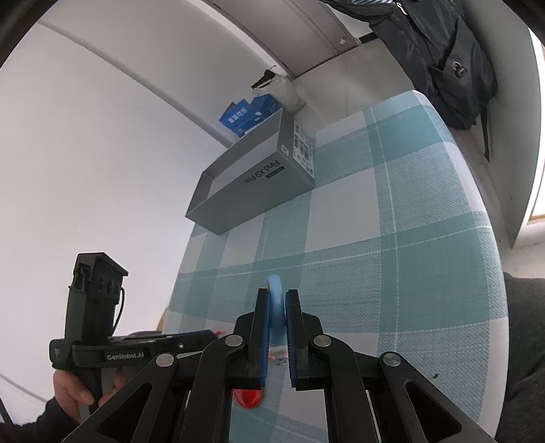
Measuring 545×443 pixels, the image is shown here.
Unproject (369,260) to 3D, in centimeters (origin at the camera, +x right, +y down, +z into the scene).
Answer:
(7.2, 2.8, 15.3)

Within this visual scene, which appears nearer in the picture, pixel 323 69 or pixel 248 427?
pixel 248 427

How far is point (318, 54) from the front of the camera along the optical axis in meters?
1.804

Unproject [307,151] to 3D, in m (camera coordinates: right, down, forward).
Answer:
(0.041, -0.084, 0.260)

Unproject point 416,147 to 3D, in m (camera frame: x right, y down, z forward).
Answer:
(0.128, -0.069, 0.164)

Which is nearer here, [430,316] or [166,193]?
[430,316]

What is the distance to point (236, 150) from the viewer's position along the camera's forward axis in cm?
32.4

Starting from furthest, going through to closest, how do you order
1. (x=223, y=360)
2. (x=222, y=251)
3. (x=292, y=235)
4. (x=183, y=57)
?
(x=183, y=57) → (x=222, y=251) → (x=292, y=235) → (x=223, y=360)

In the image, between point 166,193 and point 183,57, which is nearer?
point 166,193

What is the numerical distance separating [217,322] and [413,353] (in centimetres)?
21.2

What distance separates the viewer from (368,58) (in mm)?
1275

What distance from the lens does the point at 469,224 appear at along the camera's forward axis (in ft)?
0.345

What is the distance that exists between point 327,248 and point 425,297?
95 mm

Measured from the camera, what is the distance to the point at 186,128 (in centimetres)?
118.7

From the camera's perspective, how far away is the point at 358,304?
5.57 inches

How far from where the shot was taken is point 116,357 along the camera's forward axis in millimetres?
114

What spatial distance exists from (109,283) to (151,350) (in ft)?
0.310

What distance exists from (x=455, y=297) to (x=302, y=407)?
0.130 meters

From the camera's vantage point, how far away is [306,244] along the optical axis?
0.208m

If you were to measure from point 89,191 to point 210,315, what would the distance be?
95.3 cm

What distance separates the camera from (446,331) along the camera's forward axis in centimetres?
8.8

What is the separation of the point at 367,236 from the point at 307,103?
1.613 metres

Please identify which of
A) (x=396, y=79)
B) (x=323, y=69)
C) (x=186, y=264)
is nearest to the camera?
(x=186, y=264)
